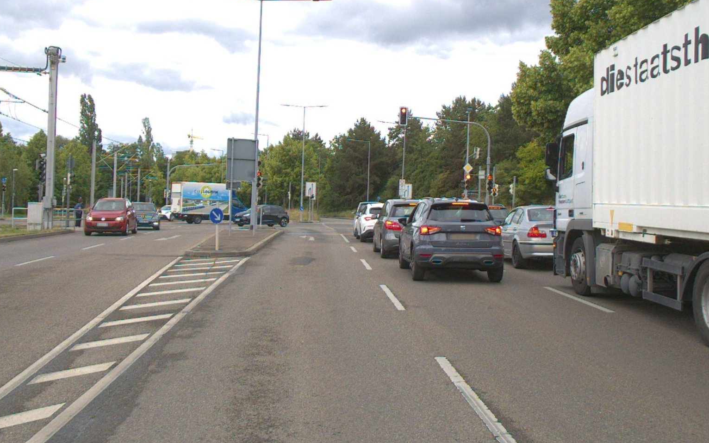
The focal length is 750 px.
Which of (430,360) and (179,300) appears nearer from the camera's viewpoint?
(430,360)

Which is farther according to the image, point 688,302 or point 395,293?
point 395,293

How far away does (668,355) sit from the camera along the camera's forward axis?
768cm

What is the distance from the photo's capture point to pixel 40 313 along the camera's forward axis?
9.70 metres

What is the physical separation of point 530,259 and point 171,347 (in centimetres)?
1136

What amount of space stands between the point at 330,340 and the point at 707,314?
164 inches

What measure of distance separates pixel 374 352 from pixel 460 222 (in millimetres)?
6566

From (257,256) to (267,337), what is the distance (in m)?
11.9

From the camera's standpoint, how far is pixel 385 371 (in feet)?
22.5

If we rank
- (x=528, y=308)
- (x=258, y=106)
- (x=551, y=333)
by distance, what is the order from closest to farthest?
(x=551, y=333) → (x=528, y=308) → (x=258, y=106)

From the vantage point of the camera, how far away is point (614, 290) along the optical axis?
11.9 meters

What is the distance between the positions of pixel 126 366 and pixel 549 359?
402 centimetres

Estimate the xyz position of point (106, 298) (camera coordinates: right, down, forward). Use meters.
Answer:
(-3.72, 1.10, 11.14)

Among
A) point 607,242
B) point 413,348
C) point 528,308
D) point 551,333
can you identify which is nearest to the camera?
point 413,348

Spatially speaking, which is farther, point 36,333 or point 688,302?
point 688,302

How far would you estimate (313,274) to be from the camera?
1527 cm

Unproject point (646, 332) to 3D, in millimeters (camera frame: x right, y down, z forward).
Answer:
(3467, 1248, 9021)

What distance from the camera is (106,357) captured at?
7145 millimetres

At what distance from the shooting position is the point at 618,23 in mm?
28555

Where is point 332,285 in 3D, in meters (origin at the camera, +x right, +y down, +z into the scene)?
(-0.40, 1.08, 13.22)

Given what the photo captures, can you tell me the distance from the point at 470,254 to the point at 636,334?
4999 millimetres

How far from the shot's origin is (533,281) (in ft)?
47.7

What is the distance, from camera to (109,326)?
28.9 ft
